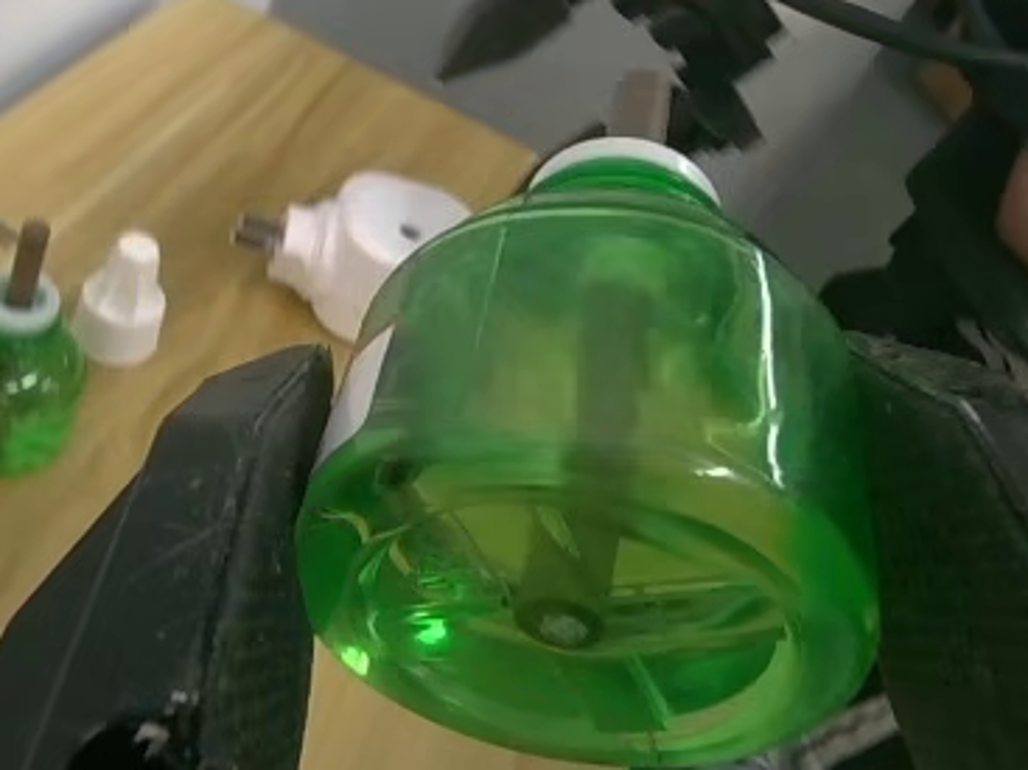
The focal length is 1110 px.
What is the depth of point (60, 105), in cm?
44.1
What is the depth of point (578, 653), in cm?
8.8
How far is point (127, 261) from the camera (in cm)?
33.1
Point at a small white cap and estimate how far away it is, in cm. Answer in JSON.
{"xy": [116, 323], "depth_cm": 33.5}
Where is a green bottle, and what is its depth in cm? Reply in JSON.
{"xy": [584, 541], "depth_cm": 7.7}
